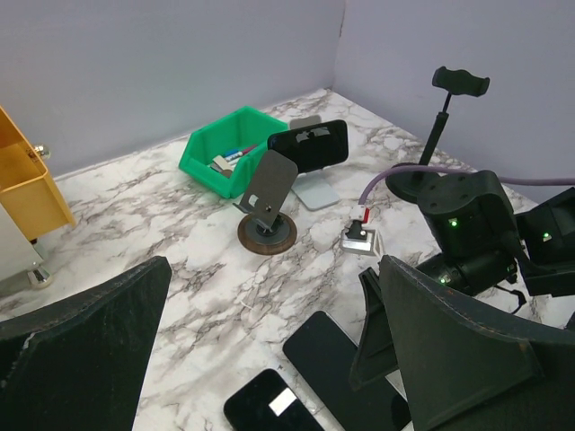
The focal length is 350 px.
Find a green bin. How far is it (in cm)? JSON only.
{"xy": [246, 127], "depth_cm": 69.8}
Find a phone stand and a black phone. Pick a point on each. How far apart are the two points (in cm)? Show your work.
Phone stand: at (274, 175), depth ≈ 49.2 cm
Black phone: at (316, 147), depth ≈ 59.5 cm
Offset across the image ≈ 9.0 cm
Depth offset = 59.5 - 49.2 = 10.3 cm
Straight-line distance = √(offset across the image² + depth offset²) = √(9.0² + 10.3²) = 13.7 cm
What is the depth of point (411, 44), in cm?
76.6
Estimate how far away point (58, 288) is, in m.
0.462
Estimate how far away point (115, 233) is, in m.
0.537
